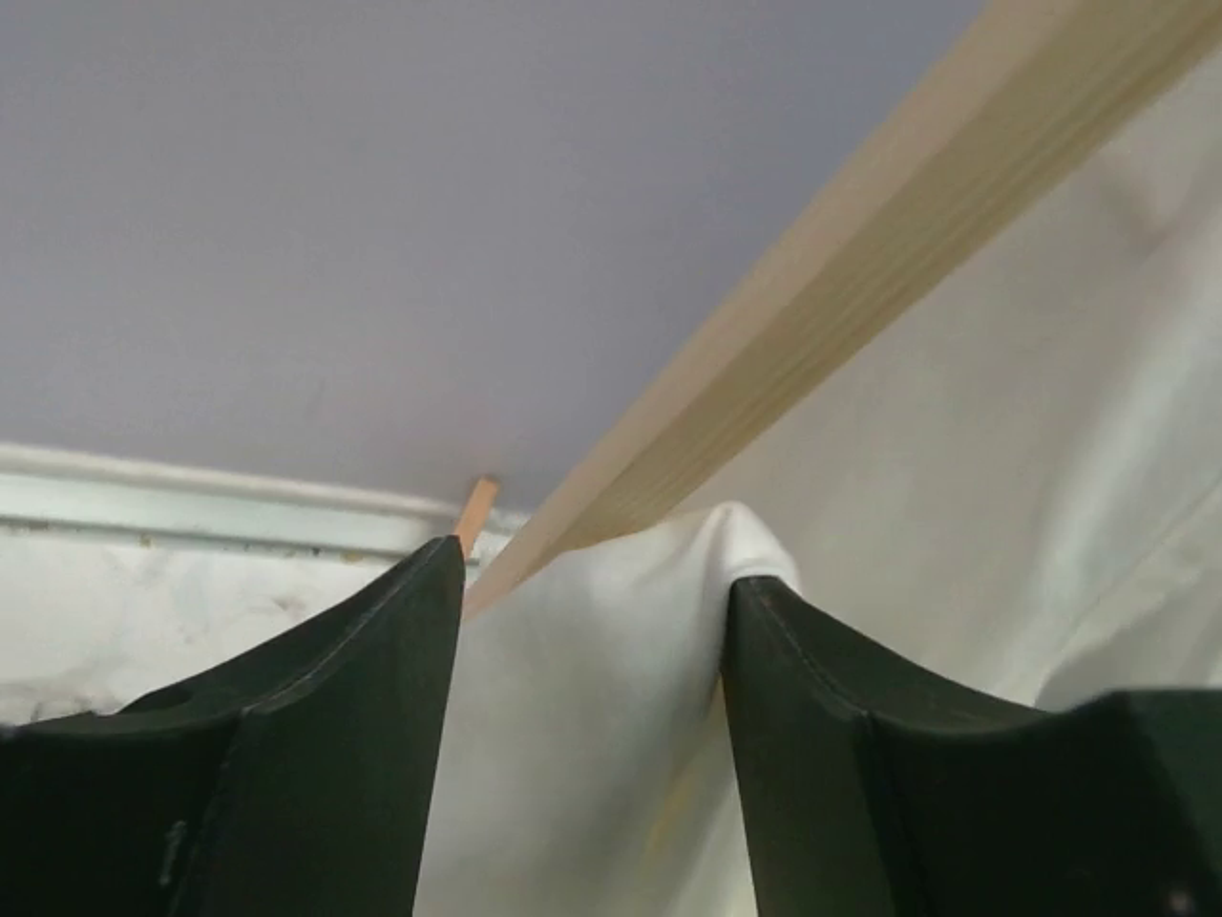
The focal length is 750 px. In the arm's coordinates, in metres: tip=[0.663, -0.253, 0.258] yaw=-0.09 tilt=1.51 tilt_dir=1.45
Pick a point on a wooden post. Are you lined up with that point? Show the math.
Wooden post: pixel (841, 287)
Spot straight below the gripper: (584, 561)
Gap right in the image ≈ -0.005 m (as if seen from straight overhead; perspective puts the point's pixel right of the landing spot)
Gap up in the image ≈ 0.001 m
Image right, in the arm's axes = (cos(yaw), sin(yaw)) = (cos(-0.09), sin(-0.09)) = (0.996, -0.090)
Image up, in the arm's axes = (-sin(yaw), cos(yaw)) = (0.090, 0.996)
Move = gap right × image right + gap up × image up = -0.005 × (0.996, -0.090) + 0.001 × (0.090, 0.996) = (-0.005, 0.001) m
Goal = tip + move = (0.663, -0.253) + (-0.005, 0.001) = (0.658, -0.252) m
Distance to move = √((-0.005)² + 0.001²) = 0.005 m
Lined up (within 0.02 m)? 0.005 < 0.02, so yes
